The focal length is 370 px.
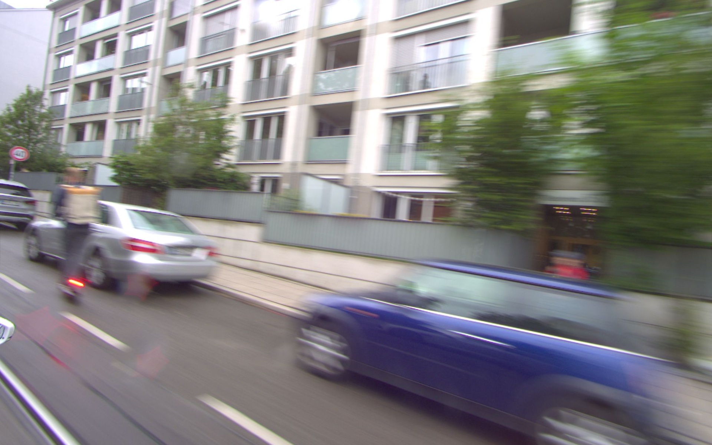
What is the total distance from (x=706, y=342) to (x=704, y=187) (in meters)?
2.35

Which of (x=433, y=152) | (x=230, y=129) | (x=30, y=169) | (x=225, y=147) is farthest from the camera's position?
(x=30, y=169)

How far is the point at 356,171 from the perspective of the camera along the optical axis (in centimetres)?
1379

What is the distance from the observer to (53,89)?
28.1m

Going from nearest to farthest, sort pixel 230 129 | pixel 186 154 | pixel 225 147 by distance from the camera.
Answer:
pixel 186 154 < pixel 225 147 < pixel 230 129

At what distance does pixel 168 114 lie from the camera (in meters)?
13.1

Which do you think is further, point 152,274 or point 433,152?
point 433,152

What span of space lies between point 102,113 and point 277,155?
1607cm

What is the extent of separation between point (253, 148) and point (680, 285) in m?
15.7

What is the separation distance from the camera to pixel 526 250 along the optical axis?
956 cm

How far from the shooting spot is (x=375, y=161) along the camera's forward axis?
13.5 metres

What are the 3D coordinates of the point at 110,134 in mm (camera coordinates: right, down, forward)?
(-15972, -6113, 23621)

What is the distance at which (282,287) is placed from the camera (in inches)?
332

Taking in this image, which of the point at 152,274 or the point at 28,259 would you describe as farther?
the point at 28,259

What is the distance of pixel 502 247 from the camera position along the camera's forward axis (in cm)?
714

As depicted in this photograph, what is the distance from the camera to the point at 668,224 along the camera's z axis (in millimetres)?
5872

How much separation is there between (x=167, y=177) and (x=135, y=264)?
11.5 meters

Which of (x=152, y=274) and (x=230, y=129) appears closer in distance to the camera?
(x=152, y=274)

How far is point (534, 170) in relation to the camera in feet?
27.4

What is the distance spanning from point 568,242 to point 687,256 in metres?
5.83

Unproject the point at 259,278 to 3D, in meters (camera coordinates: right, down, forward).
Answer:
(-2.46, 1.11, 9.14)

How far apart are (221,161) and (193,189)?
13.2 ft

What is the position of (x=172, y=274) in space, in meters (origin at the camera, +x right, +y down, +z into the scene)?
(-3.16, 0.69, 6.27)
